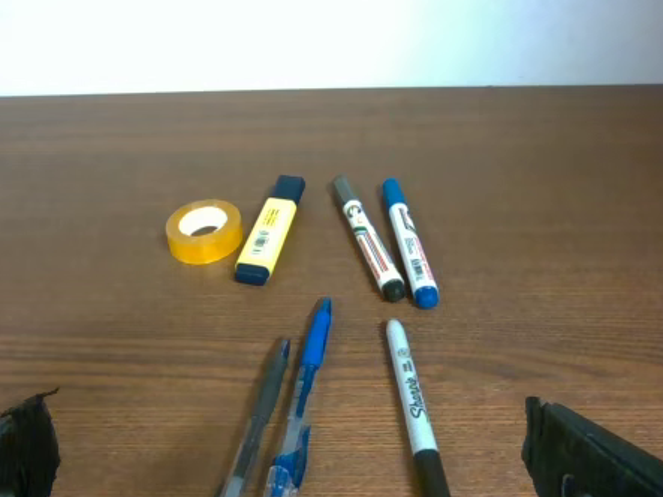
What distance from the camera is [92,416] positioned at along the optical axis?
25.2 centimetres

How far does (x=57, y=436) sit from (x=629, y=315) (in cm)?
35.1

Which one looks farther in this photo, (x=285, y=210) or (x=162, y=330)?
(x=285, y=210)

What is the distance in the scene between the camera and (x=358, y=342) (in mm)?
301

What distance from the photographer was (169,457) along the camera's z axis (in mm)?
238

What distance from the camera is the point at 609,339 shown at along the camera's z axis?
1.023 ft

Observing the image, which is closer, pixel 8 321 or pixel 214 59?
pixel 8 321

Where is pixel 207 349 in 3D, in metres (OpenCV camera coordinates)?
(-0.076, 0.061, 0.290)

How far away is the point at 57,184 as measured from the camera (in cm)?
42.1

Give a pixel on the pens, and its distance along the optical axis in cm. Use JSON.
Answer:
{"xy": [300, 407], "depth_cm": 25.7}

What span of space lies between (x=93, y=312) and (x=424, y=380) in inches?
8.41

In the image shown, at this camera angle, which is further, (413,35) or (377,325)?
(413,35)

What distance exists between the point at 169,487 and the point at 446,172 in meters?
0.346

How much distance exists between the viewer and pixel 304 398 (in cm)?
26.1

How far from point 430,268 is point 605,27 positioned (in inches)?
17.66

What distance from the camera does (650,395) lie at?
0.282 meters

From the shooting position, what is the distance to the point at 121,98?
1.860ft

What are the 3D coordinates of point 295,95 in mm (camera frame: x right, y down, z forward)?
(-44, -185, 585)
